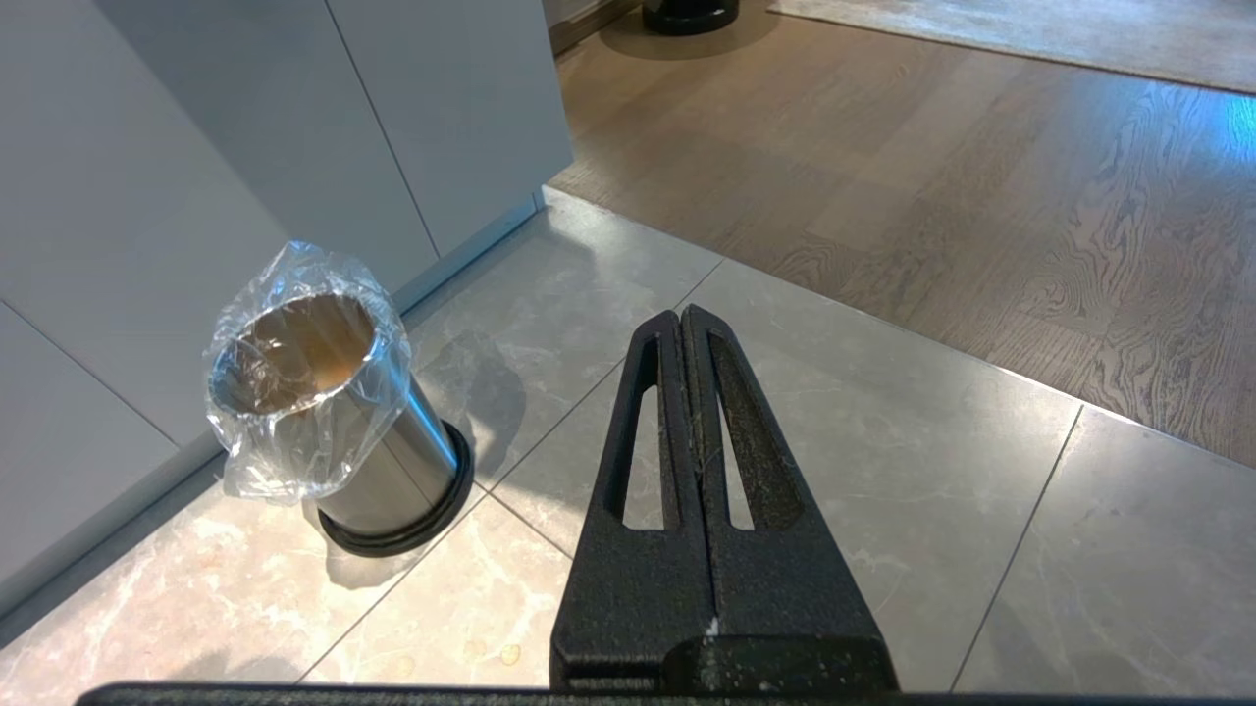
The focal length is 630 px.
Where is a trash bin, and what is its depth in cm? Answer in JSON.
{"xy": [334, 432], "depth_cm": 67.1}
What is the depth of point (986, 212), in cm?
115.1
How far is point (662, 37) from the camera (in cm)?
180.0
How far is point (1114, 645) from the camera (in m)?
0.67
